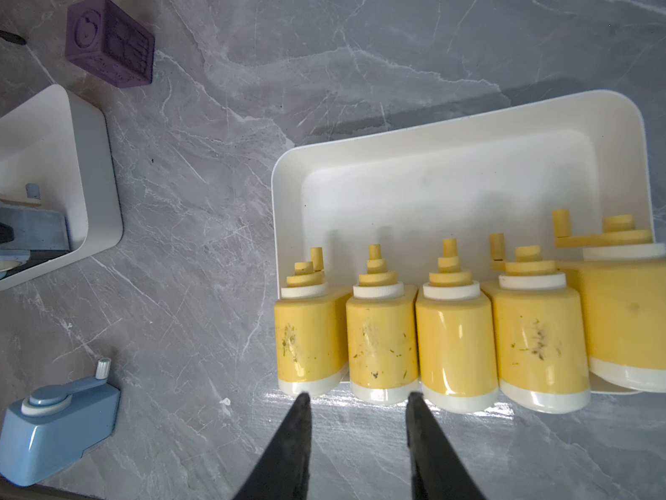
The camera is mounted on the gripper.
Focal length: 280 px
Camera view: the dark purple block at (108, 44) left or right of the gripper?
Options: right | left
left
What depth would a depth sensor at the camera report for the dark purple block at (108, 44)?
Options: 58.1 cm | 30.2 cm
30.2 cm
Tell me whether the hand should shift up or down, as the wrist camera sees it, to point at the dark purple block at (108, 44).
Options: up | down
up
